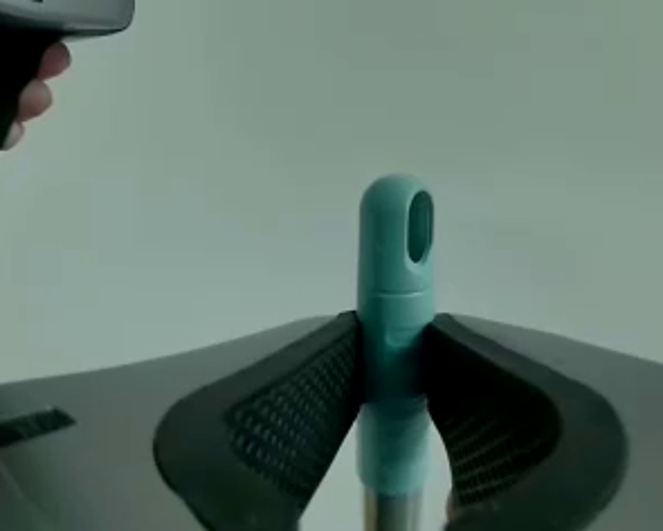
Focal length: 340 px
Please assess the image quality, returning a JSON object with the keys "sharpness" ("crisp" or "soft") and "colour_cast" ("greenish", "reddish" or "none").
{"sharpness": "soft", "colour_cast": "greenish"}
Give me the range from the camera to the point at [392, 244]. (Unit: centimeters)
Around 9.9 cm.
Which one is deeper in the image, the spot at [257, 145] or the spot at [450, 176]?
The spot at [257, 145] is deeper.
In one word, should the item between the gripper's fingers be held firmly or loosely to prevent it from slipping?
Firmly
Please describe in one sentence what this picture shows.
A gripper with two dark, textured fingers holds a teal handle with an oval hole near its top and a metallic shaft below, against a plain pale background, while part of a hand holding a dark object appears at the upper left.
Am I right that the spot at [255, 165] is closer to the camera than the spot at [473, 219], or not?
No
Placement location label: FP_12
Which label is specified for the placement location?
FP_12
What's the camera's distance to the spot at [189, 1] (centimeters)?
Around 25.4 cm.
